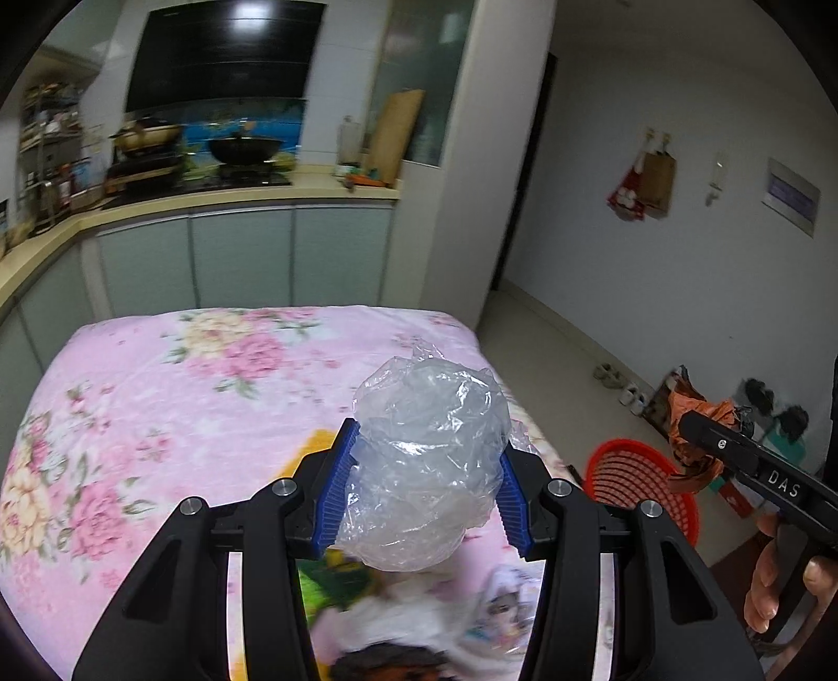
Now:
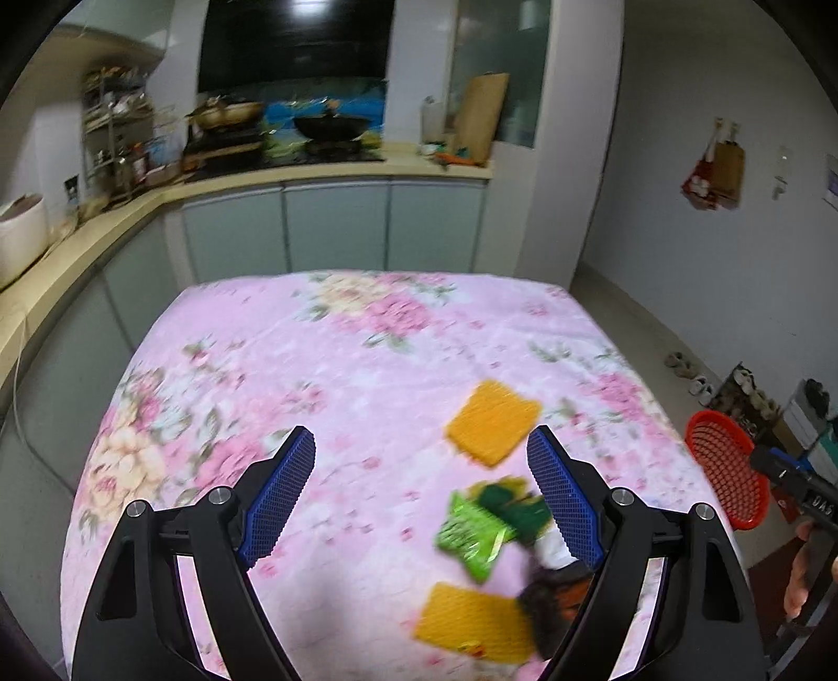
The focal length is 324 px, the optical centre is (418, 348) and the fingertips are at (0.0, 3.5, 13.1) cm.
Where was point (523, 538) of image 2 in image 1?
[340, 605]
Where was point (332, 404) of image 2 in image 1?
[176, 452]
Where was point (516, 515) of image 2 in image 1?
[328, 583]
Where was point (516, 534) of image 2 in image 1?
[331, 601]
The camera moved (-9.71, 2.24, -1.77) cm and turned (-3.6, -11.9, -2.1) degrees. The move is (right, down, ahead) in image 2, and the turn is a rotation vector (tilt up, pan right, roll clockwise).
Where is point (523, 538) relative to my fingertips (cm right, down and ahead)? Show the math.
Same point in image 1: (340, 605)
Lens distortion: too large to triangulate
Depth by eye ≈ 19.2 cm
Right of the camera ≈ 7.5 cm
Down from the camera ≈ 13.5 cm
Offset = (right, down, depth) - fingertips = (7.5, 13.5, 19.2) - (0.0, 3.5, 13.1) = (7.5, 10.0, 6.1) cm
Would the fingertips close on that exact spot? no
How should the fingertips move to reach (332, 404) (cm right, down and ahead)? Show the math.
Same point in image 1: (176, 452)
Lens distortion: too large to triangulate
Depth by eye ≈ 29.3 cm
Right of the camera ≈ -8.0 cm
Down from the camera ≈ 5.3 cm
Offset = (right, down, depth) - fingertips = (-8.0, 5.3, 29.3) - (0.0, 3.5, 13.1) = (-8.0, 1.8, 16.2) cm
Would the fingertips close on that exact spot? no
